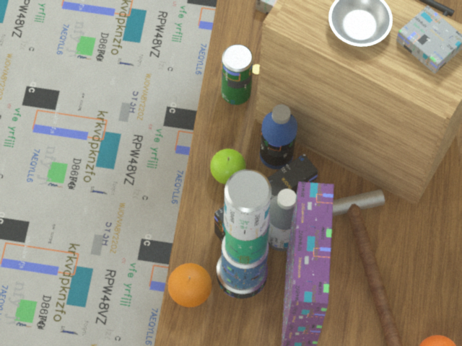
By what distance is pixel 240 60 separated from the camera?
7.321 feet

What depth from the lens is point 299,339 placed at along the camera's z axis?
6.759ft

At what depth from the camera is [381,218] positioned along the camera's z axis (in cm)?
226.5

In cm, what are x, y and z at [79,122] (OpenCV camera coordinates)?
(-37.4, -12.3, 324.6)

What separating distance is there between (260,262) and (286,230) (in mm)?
94

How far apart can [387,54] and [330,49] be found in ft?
0.286

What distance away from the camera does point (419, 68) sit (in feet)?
6.563

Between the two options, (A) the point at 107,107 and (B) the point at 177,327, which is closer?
(B) the point at 177,327

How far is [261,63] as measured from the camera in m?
2.144

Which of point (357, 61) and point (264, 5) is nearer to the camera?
point (357, 61)

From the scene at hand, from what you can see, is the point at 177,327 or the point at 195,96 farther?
the point at 195,96

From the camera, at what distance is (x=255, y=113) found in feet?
7.681

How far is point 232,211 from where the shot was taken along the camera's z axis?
6.140ft

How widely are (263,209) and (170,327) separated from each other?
40.6 cm

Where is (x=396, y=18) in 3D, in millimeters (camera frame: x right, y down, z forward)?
(256, -239, 2035)

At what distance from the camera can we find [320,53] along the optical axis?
6.586 feet

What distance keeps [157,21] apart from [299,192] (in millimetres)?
1495

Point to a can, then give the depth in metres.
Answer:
(237,74), 2.236 metres
